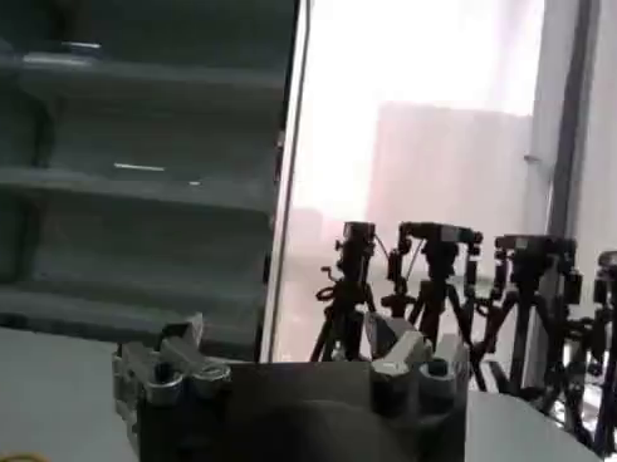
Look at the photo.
What depth does the camera see the spot at (331, 39) at? (in feet)
5.4 feet
Which lies at a shorter distance from the camera: the spot at (574, 127) or the spot at (49, 305)?
The spot at (49, 305)
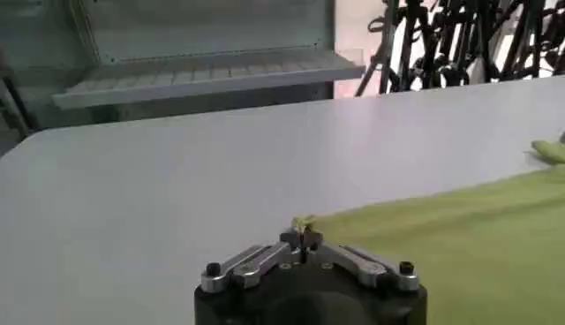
What depth does the camera see the spot at (454, 232) at? (in feet)
0.7 feet
Which lies at a shorter distance from the camera: the spot at (405, 18) or the spot at (196, 135)?
The spot at (196, 135)
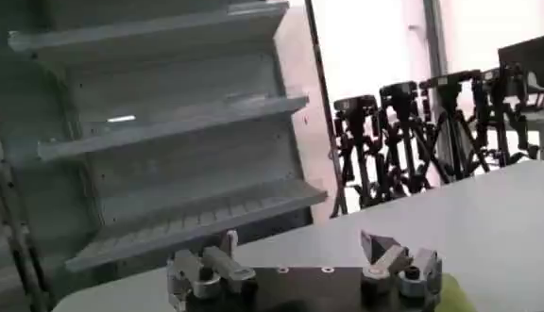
What depth does the camera see the spot at (366, 180) at? (in feet)
4.3 feet
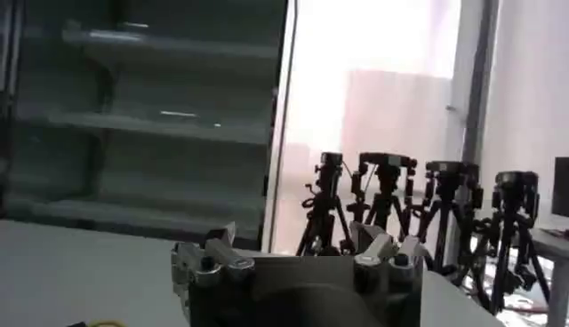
What depth does the camera see the spot at (537, 65) at? (in feet)
5.4 feet
